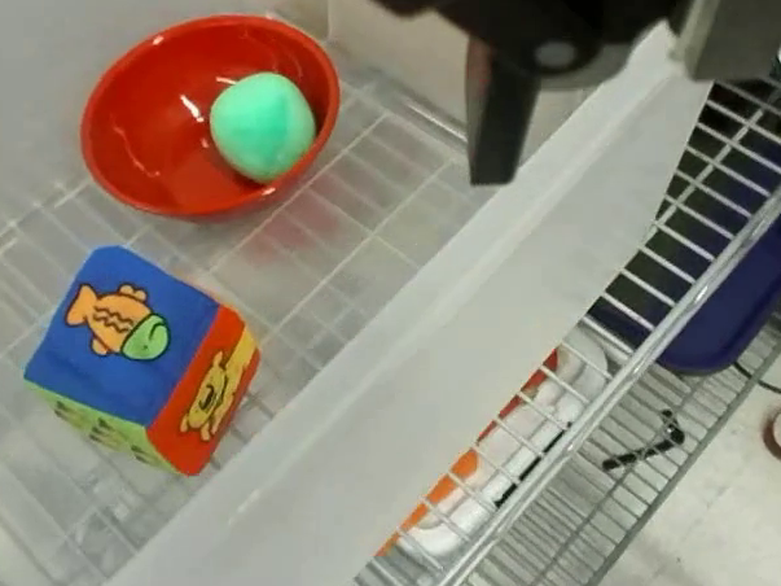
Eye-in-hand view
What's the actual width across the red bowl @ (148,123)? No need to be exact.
About 170 millimetres
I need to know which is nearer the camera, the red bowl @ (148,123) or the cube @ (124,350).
The cube
